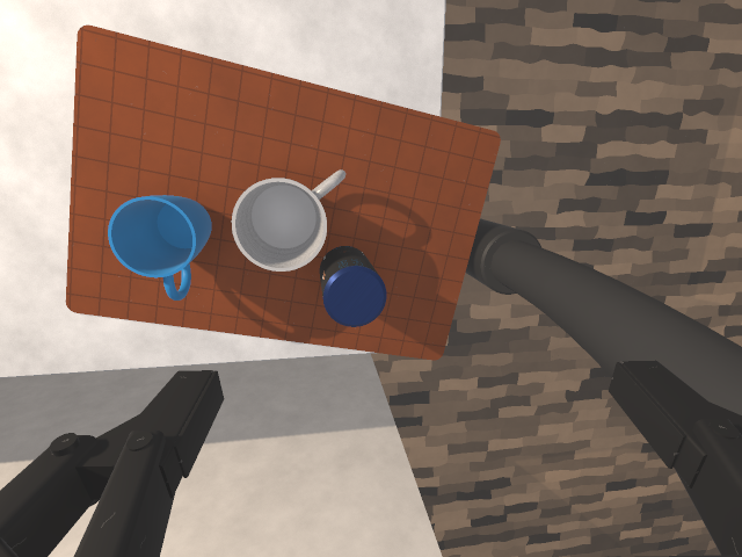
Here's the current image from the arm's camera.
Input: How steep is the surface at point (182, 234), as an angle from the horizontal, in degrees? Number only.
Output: 0
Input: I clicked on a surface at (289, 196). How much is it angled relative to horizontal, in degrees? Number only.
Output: 0
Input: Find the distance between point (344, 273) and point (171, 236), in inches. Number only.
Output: 9
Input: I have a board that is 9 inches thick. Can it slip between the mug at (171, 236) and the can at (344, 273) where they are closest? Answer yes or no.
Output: no
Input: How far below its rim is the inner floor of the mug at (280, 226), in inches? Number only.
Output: 3
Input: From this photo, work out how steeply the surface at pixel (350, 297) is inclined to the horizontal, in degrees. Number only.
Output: 0
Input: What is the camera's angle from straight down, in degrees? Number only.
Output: 17
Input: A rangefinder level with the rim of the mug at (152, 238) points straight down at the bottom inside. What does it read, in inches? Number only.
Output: 4
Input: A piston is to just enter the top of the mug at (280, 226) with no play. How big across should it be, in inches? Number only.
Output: 4
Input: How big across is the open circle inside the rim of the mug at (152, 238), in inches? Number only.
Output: 3
